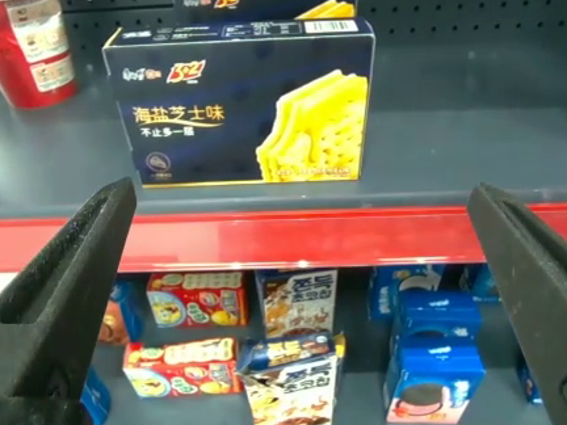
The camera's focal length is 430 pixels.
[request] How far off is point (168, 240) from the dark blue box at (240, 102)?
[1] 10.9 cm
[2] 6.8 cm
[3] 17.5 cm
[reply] 1
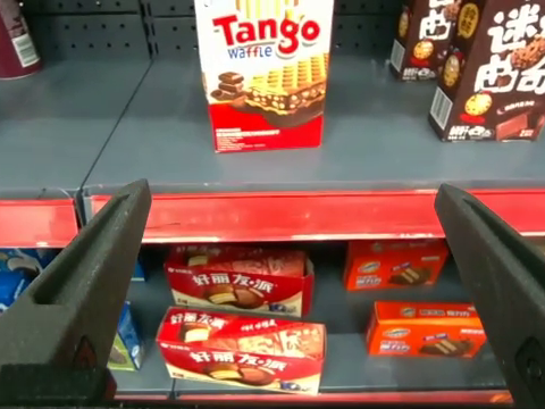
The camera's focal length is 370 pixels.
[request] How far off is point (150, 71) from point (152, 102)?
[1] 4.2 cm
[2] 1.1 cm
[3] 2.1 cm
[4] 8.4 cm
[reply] 4
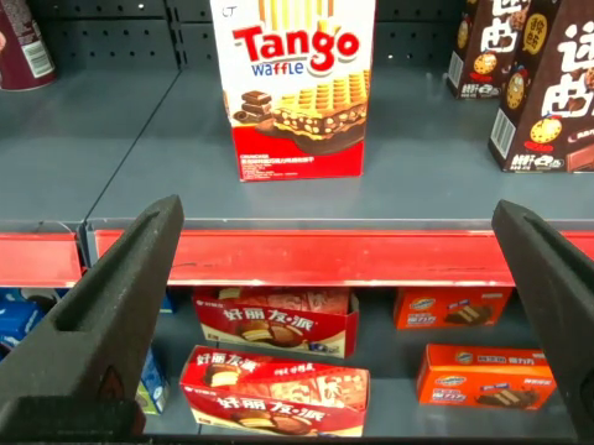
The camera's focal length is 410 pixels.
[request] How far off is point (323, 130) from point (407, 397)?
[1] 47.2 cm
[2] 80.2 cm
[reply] 1
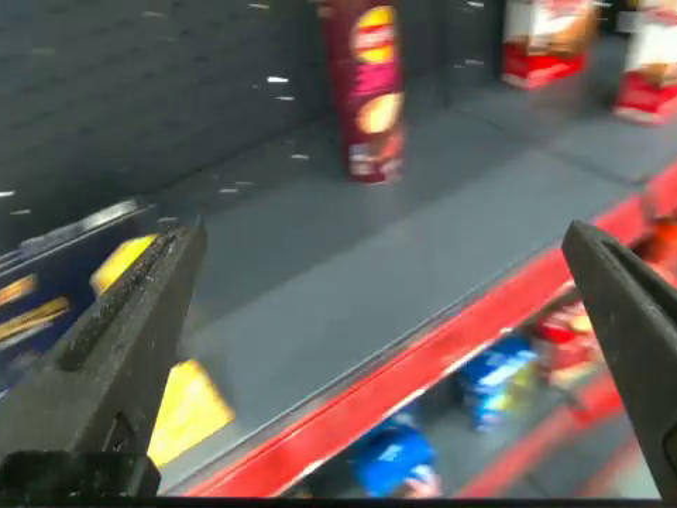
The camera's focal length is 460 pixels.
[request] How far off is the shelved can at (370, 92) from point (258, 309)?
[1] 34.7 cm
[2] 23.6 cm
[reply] 2
